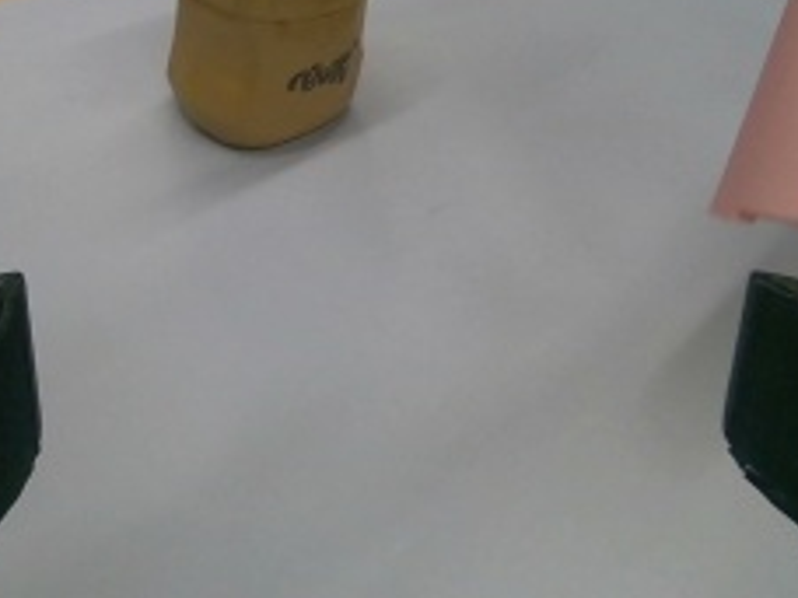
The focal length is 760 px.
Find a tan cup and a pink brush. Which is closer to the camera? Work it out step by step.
Tan cup: pixel (267, 40), depth ~ 29.1 cm
Pink brush: pixel (789, 159), depth ~ 20.0 cm
Compare the depths: 20.0 < 29.1
Answer: pink brush
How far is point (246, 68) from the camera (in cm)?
30.0
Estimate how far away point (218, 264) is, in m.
0.278
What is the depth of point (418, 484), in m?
0.222
